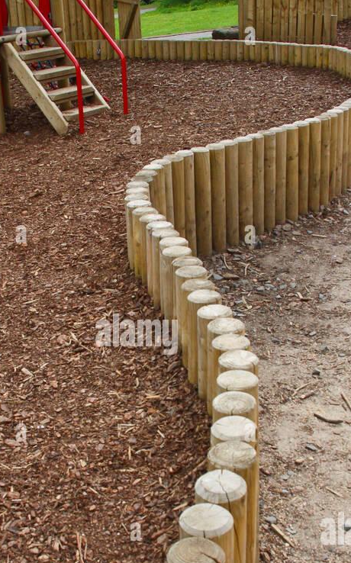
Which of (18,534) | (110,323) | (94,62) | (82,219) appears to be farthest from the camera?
(94,62)

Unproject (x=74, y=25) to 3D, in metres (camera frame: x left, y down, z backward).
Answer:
(1.84, -4.59, -15.09)

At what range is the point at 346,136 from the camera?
838cm

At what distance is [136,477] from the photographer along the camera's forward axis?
3573 millimetres

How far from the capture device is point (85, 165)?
24.9 feet

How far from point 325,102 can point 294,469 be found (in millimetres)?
6404

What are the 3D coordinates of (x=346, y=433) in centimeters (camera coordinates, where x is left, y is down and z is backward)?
(-98, 87, -458)

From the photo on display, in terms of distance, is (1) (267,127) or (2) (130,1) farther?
(2) (130,1)

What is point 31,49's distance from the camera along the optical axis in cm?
968

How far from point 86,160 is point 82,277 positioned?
8.59 ft

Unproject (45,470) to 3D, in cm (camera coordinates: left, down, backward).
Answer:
(60, 87, -362)

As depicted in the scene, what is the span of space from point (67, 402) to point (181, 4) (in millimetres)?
37282

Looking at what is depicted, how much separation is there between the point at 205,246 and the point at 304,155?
1.55 metres

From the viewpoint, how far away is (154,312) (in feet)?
16.2

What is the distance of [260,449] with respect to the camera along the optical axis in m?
4.46

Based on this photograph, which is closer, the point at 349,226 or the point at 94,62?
the point at 349,226

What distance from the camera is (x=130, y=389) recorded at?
4.25 meters

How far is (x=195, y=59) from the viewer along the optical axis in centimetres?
1381

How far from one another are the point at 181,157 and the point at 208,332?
10.1ft

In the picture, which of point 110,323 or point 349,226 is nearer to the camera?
point 110,323

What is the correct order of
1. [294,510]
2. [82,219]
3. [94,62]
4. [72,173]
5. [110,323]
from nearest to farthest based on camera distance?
[294,510] → [110,323] → [82,219] → [72,173] → [94,62]

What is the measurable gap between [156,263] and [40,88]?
179 inches

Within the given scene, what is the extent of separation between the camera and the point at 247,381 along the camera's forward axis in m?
3.32
